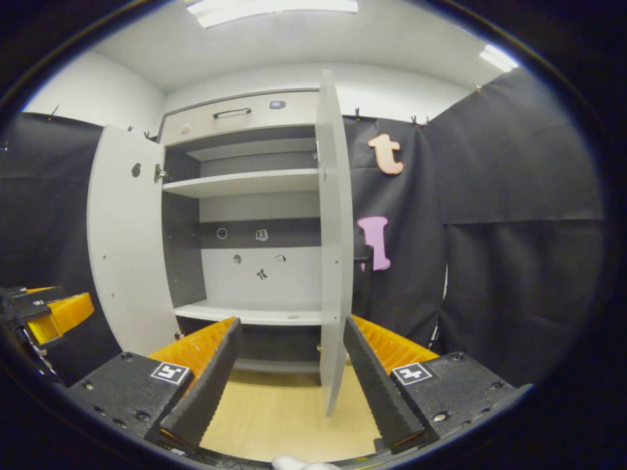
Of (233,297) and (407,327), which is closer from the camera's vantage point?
(233,297)

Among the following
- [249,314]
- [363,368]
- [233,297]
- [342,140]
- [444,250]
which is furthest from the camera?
[444,250]

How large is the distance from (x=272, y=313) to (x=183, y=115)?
2.703 feet

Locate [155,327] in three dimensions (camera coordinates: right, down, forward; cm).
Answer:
(-43.9, 29.8, 40.9)

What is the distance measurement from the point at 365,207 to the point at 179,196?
88.2 centimetres

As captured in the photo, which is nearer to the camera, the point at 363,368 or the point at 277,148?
the point at 363,368

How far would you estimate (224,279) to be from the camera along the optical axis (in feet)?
2.74

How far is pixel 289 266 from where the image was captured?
0.86 m

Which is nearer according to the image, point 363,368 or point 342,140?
point 363,368

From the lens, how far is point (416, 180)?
1.09 metres

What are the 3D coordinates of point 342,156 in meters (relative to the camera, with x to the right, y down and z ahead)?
(0.038, -0.110, 0.241)

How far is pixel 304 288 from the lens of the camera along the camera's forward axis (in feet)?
2.83

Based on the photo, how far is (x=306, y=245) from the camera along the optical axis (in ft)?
2.80

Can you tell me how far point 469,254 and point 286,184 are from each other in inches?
38.86

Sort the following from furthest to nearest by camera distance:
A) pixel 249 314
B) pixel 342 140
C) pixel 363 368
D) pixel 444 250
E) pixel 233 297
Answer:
pixel 444 250 → pixel 233 297 → pixel 249 314 → pixel 342 140 → pixel 363 368

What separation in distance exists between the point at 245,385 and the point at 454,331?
3.858ft

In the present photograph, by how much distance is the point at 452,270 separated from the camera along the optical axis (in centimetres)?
100.0

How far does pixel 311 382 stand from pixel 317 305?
1.238ft

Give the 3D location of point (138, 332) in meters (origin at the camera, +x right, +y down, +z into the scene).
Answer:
(-0.437, 0.284, 0.335)

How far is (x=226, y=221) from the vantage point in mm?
824

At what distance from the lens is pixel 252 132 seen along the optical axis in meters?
0.52

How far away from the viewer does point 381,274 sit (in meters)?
1.09

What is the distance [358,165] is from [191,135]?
2.847ft
